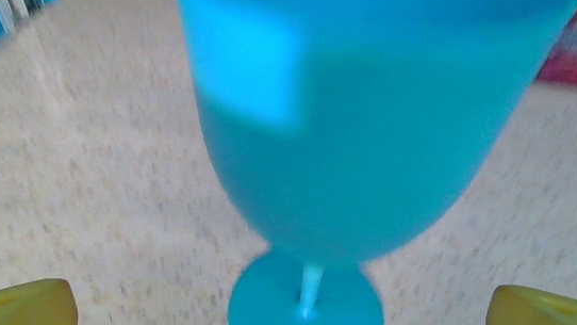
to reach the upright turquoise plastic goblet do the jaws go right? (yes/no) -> yes
